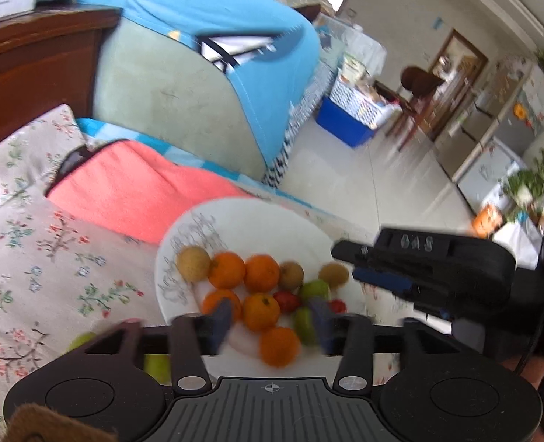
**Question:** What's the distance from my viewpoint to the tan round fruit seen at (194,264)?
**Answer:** 20.2 cm from the camera.

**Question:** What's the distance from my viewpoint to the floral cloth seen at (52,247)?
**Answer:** 18.5 cm from the camera.

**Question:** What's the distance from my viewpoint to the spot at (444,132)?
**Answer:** 315.9 cm from the camera.

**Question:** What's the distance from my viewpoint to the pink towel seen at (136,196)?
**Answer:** 24.1 cm from the camera.

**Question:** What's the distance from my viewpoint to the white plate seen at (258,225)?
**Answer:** 29.2 cm from the camera.

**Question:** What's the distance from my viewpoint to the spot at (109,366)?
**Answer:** 5.8 cm from the camera.

